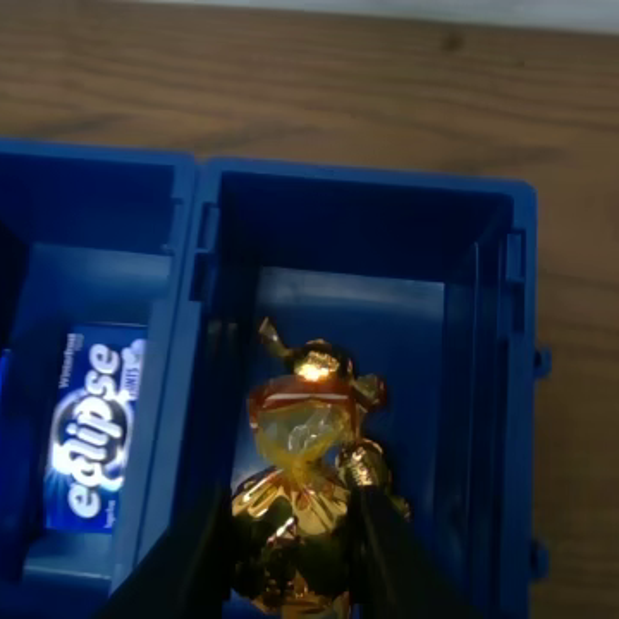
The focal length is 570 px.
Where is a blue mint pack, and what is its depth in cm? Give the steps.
Position in the image: (104, 351)
Opposite edges: (73, 531), (109, 326)
Span in the image = sqrt((109 - 73)^2 + (531 - 326)^2) = 208 px
Physical span ≈ 7.4 cm
Distance = focal length * physical span / span in the image = 570 * 7.4 / 208 = 20.3 cm
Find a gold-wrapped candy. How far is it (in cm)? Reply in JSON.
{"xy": [288, 527], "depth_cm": 8.4}
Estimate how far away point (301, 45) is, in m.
0.274
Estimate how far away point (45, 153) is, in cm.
17.1
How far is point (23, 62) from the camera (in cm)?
27.4
